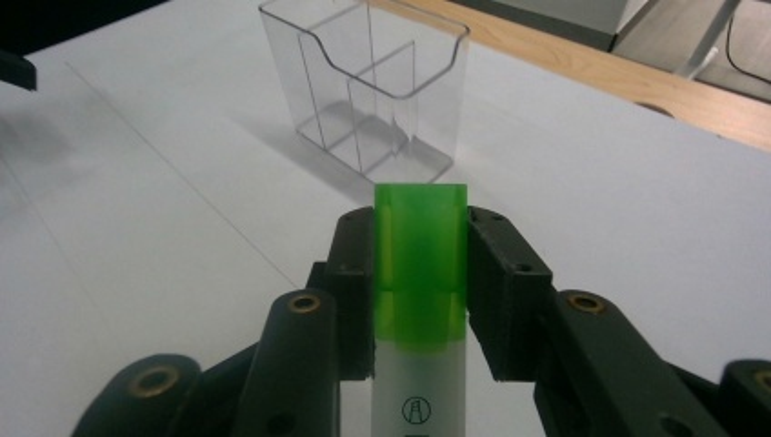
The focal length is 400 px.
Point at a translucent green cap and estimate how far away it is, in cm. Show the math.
Position in the image: (419, 210)
Opposite edges: (420, 184), (420, 348)
Span in pixels = 348 - 184 = 164 px
Actual span ≈ 3.8 cm
Distance = focal length · actual span / span in pixels = 400 · 3.8 / 164 = 9.3 cm
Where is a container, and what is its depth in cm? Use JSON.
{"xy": [340, 40], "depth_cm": 26.4}
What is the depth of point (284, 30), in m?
0.242
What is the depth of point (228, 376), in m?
0.065
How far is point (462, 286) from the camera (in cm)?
9.4
